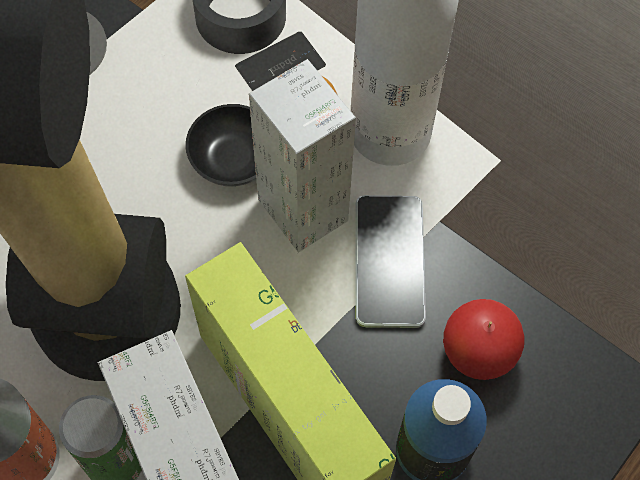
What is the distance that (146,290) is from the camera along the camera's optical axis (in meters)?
0.974

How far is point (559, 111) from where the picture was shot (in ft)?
4.923

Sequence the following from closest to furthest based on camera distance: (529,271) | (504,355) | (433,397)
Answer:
(433,397)
(504,355)
(529,271)

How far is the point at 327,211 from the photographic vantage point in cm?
109.1

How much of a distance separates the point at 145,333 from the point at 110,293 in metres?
0.053

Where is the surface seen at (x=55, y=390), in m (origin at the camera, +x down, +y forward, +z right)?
(0.144, 1.070, -0.253)

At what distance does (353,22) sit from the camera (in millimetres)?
1686

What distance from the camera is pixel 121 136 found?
118.6 cm

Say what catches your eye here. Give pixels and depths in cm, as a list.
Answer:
- card [278, 60]: 122.7 cm
- can [98, 439]: 91.5 cm

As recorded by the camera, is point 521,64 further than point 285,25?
Yes

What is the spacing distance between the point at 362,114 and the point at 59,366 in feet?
1.254

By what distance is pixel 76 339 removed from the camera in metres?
1.055

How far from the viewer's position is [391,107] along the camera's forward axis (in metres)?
1.070

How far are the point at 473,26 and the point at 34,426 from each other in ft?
2.710

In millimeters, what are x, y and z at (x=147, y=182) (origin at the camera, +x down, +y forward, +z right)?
(-60, 1164, -179)

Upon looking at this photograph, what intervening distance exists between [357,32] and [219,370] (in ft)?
1.135

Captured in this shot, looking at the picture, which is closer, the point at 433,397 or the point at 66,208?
the point at 66,208

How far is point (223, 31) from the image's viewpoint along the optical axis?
1196 millimetres
